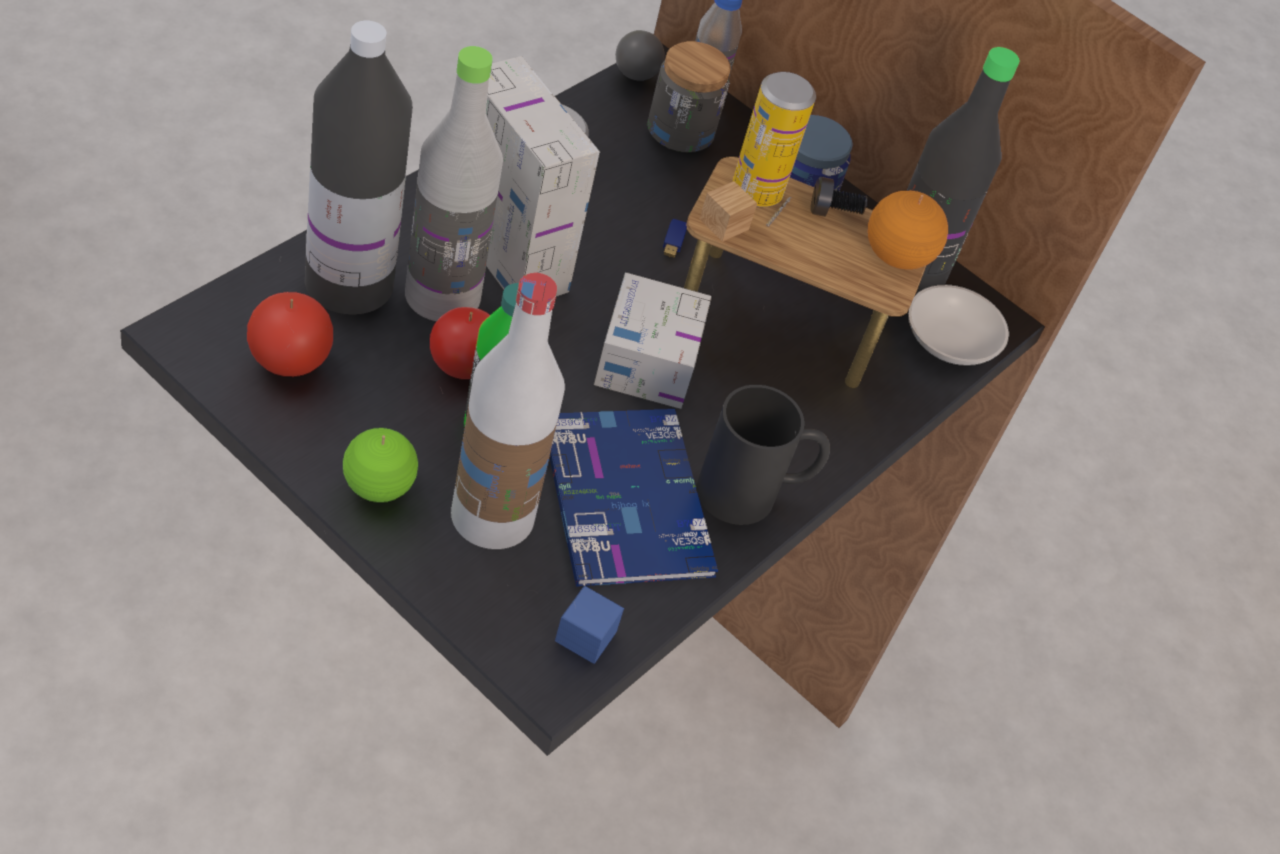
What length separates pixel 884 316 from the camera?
5.482ft

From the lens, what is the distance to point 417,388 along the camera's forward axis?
1647 mm

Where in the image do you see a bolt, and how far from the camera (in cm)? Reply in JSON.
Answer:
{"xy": [834, 199], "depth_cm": 170.5}

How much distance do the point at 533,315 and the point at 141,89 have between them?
6.590ft

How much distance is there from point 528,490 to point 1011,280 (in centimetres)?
66.2

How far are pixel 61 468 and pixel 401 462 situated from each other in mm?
1227

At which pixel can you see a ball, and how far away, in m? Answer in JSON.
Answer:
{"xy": [639, 55], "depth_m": 1.957}

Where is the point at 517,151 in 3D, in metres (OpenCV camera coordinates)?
(-0.115, -0.260, 1.625)

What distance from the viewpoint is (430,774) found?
235.4 centimetres

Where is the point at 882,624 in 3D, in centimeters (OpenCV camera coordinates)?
(32.7, 26.6, 232.6)

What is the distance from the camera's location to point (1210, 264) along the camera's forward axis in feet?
10.966

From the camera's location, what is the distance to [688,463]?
163.6 cm

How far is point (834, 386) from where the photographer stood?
5.736 ft

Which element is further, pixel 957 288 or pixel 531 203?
pixel 957 288

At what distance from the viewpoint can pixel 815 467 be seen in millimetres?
1609

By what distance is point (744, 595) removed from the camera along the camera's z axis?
2.517 metres

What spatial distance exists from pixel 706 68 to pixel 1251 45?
7.901ft

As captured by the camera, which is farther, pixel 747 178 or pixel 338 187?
pixel 747 178

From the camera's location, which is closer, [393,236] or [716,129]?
[393,236]
